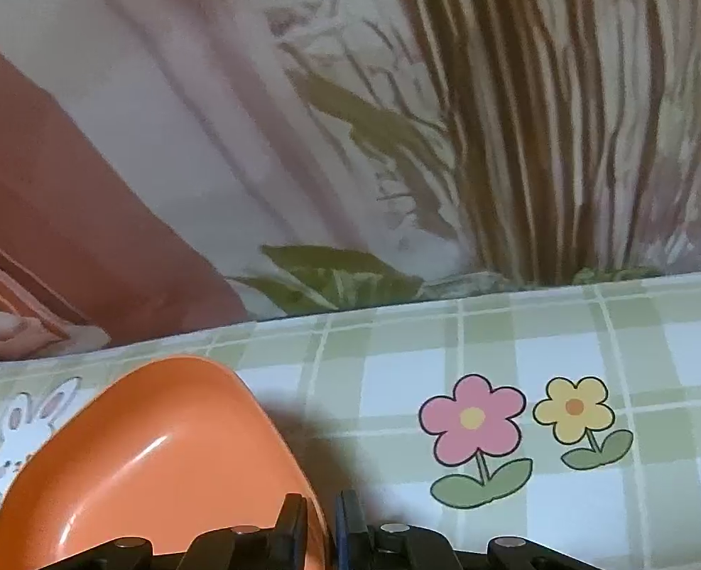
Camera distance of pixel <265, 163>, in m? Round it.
The depth is 0.23 meters.

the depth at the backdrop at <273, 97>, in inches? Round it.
The depth is 8 inches.

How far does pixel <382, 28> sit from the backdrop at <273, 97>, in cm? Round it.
It's about 5 centimeters.

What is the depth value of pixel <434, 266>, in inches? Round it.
11 inches, roughly.

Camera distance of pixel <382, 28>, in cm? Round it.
It's 18 centimeters away.

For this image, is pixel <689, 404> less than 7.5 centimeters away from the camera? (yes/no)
No.

